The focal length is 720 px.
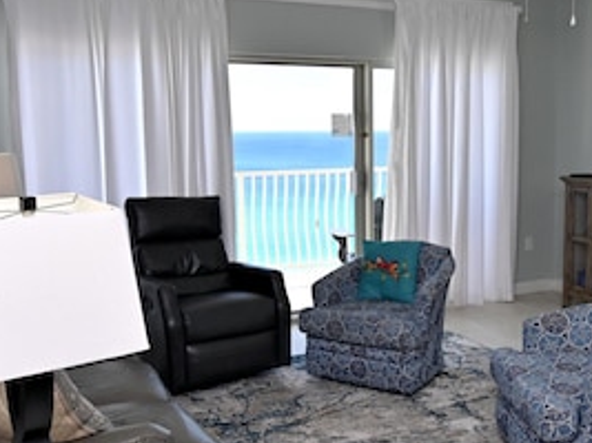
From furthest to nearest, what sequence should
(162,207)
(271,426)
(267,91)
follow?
(267,91)
(162,207)
(271,426)

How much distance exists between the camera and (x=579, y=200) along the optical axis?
527 cm

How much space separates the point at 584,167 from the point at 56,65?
403 centimetres

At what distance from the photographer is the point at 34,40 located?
15.0ft

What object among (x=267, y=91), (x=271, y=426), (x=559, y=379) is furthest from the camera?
(x=267, y=91)

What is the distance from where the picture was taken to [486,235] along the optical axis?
5.71 meters

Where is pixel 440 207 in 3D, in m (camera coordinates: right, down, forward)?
(1.15, -0.12, 5.57)

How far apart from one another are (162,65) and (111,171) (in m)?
0.76

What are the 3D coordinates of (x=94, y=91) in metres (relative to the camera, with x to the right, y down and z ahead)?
(-1.22, -0.81, 4.72)

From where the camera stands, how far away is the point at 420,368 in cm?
382

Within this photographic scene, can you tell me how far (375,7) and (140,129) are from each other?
6.51 feet

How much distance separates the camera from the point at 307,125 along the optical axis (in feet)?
18.1

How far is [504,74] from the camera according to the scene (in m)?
5.57

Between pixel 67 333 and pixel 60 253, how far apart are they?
0.15 metres

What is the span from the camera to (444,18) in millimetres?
5405

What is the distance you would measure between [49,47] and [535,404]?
11.7ft

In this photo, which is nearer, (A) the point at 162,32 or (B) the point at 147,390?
(B) the point at 147,390

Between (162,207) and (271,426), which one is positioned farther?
(162,207)

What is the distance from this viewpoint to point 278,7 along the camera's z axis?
17.0 feet

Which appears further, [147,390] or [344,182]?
[344,182]

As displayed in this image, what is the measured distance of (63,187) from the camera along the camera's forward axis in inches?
185

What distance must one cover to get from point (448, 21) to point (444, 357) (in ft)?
8.63

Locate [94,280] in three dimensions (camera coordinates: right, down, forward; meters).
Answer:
(-0.36, 0.11, 1.42)
